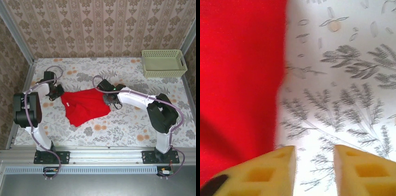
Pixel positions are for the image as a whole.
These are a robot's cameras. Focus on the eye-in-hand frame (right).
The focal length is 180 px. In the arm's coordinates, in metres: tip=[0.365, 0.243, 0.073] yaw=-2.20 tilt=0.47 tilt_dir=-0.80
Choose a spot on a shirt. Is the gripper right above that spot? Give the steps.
Shirt: at (219, 66)
Where the gripper would land: (308, 129)
Gap right in the image: about -0.068 m
Gap up in the image: about 0.052 m
Image right, in the arm's axes = (cos(yaw), sin(yaw)) = (cos(-2.20), sin(-2.20)) = (-0.589, -0.808)
Image up, in the arm's axes = (-sin(yaw), cos(yaw)) = (0.808, -0.589)
Move = gap right * image right + gap up * image up = -0.068 * (-0.589, -0.808) + 0.052 * (0.808, -0.589) = (0.082, 0.024) m
New position = tip + move = (0.365, 0.243) + (0.082, 0.024) = (0.447, 0.267) m
Distance to move = sqrt(0.082^2 + 0.024^2) = 0.085 m
Lined up (within 0.02 m)? 0.085 >= 0.02, so no
